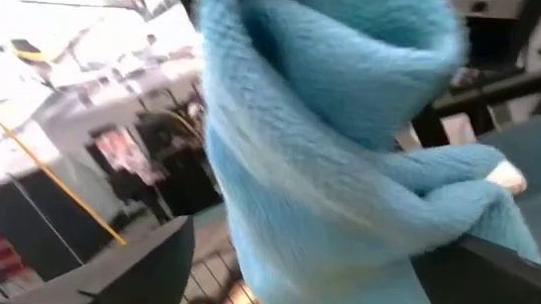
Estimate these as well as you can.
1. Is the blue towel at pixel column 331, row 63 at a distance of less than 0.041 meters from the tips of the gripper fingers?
No.
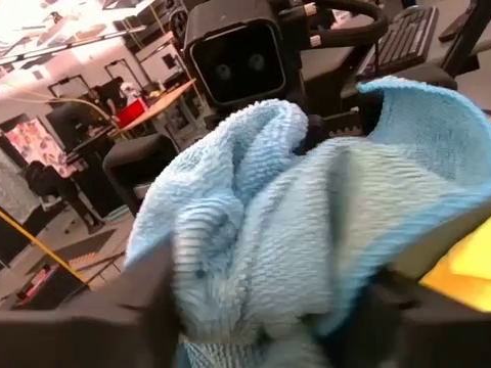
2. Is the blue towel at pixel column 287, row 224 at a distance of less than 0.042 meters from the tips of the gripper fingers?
Yes.
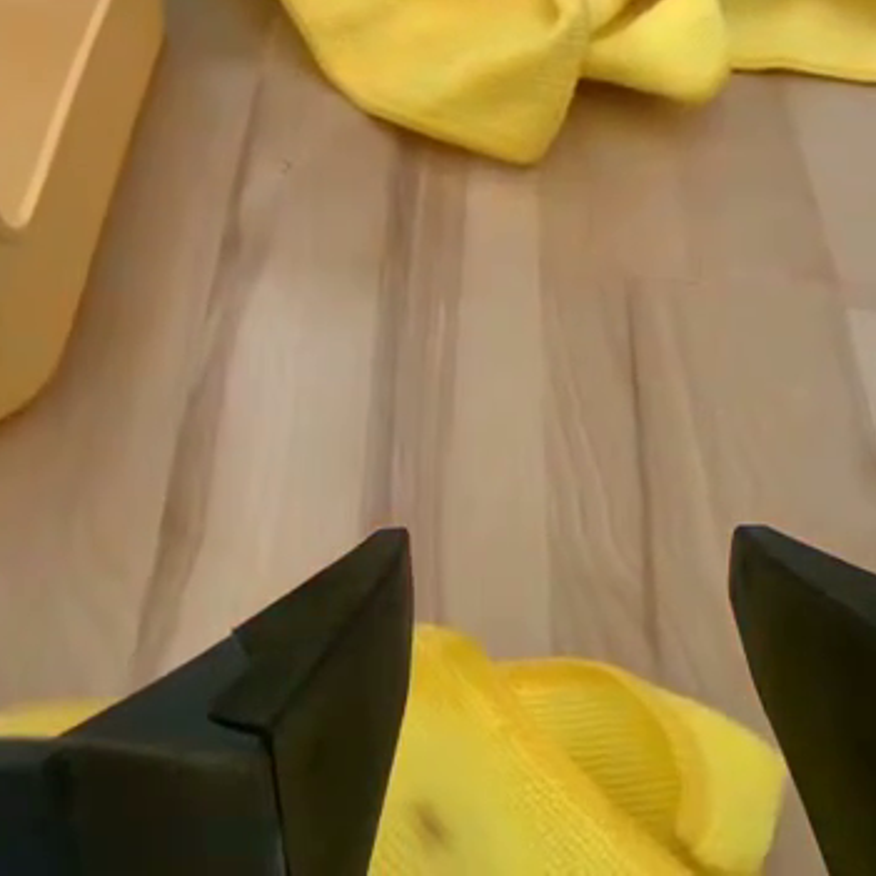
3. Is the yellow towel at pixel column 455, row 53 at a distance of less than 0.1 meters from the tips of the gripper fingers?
No.
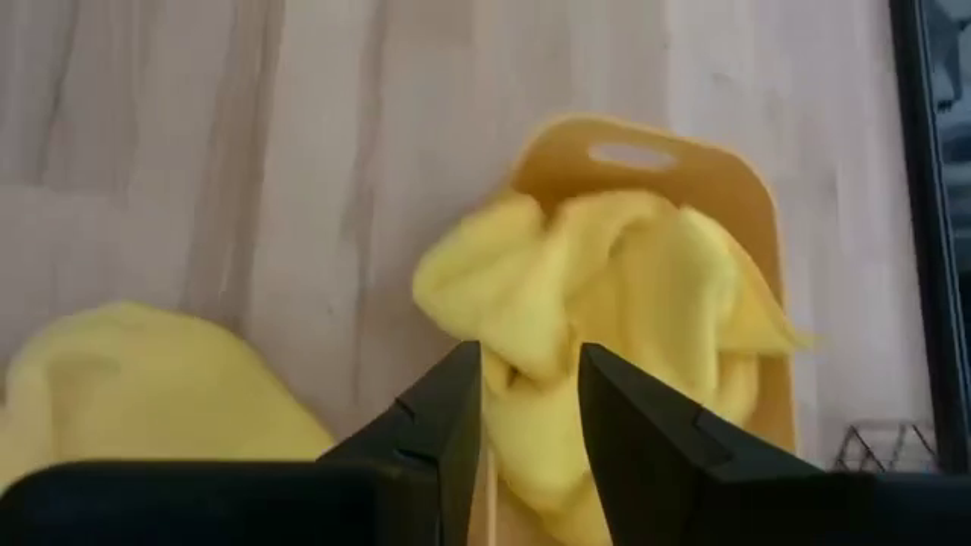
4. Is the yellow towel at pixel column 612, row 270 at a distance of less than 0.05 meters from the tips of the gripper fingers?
No.
